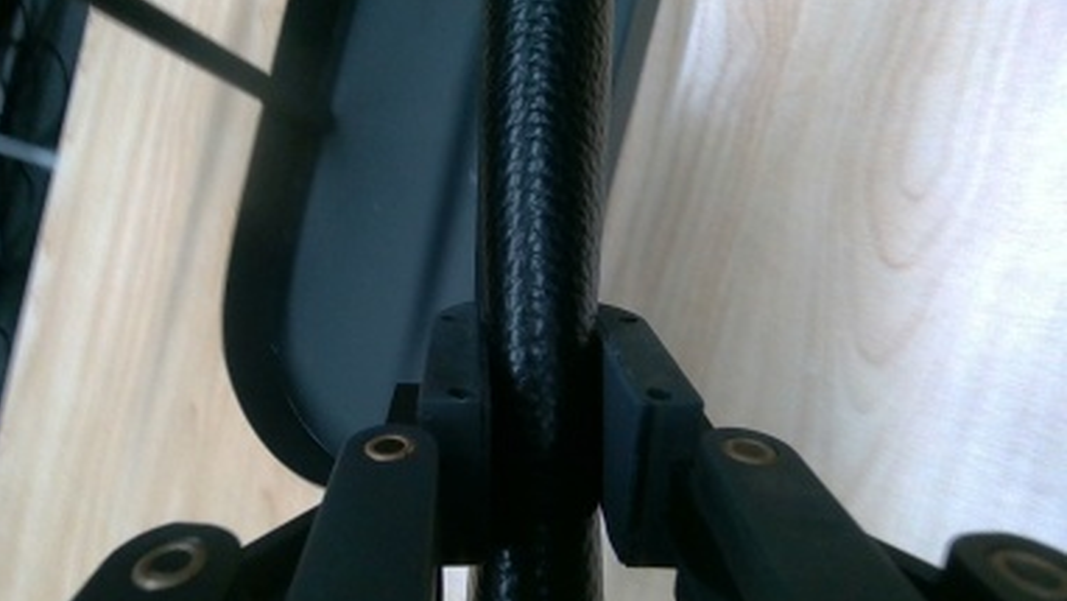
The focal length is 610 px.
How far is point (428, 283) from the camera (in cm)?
25.8
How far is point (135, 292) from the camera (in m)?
0.346
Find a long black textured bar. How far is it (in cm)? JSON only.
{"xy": [537, 580], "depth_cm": 8.8}
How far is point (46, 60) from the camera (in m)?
1.520
